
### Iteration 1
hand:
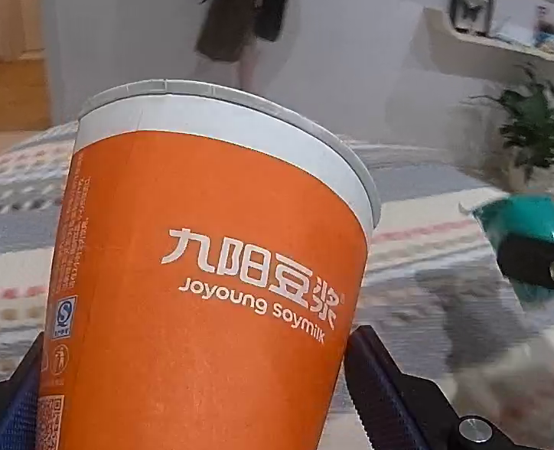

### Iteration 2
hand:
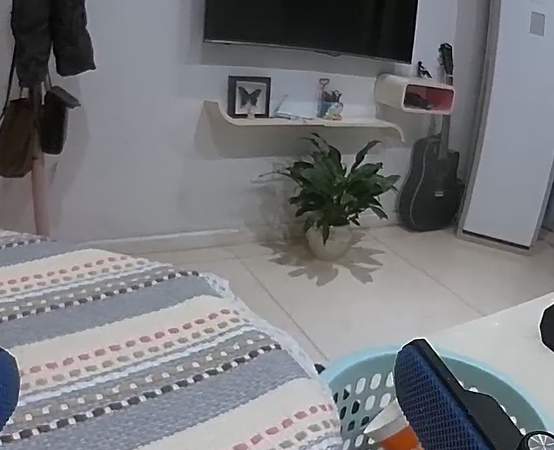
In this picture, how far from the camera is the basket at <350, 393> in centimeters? 48.2 cm
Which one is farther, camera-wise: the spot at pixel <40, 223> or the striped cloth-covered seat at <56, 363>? The spot at pixel <40, 223>
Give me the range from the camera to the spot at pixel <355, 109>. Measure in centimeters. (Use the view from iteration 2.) 221.5 cm
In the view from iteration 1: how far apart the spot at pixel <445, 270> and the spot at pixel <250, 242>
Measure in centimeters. 20.6 cm
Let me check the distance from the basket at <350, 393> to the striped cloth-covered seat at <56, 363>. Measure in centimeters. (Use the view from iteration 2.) 30.9 cm
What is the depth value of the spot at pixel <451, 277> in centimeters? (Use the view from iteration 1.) 26.0 cm
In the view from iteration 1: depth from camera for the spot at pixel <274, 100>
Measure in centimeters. 171.1 cm
